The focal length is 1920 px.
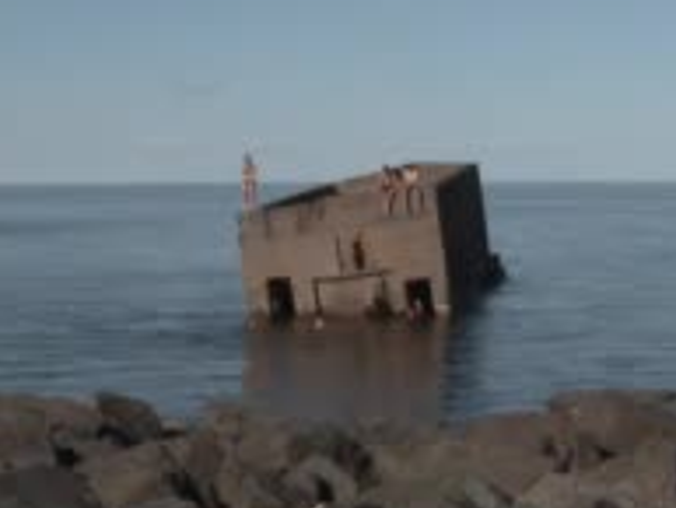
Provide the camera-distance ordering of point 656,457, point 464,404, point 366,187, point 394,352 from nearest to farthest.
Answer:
point 656,457
point 464,404
point 394,352
point 366,187

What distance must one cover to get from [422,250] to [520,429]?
28009mm

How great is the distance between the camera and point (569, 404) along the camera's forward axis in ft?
33.7

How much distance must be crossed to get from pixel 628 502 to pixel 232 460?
2066mm

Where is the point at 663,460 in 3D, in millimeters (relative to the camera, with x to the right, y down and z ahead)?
(1337, 848, 7950)

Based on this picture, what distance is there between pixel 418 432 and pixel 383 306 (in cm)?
2716

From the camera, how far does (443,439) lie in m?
9.36

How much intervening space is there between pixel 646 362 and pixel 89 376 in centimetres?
908

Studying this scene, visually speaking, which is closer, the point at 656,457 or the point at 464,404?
the point at 656,457

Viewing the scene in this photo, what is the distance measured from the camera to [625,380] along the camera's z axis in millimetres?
28781

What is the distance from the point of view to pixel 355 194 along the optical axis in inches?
1556

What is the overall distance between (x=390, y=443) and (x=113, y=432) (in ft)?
5.25

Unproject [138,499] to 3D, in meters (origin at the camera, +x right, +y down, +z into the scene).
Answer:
(-0.86, 1.05, 8.26)

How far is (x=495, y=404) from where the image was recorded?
1037 inches

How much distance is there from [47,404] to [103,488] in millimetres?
2668

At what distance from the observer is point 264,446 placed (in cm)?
942

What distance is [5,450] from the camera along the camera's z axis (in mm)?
9692

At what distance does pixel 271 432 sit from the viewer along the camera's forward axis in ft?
31.5

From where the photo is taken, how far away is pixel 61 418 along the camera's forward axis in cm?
1061

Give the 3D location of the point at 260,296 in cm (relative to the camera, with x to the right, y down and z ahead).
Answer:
(-155, 85, 3867)

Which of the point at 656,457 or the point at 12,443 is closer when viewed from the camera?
the point at 656,457

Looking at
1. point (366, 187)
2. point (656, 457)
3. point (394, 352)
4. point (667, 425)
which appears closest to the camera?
point (656, 457)

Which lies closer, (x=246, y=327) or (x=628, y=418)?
(x=628, y=418)
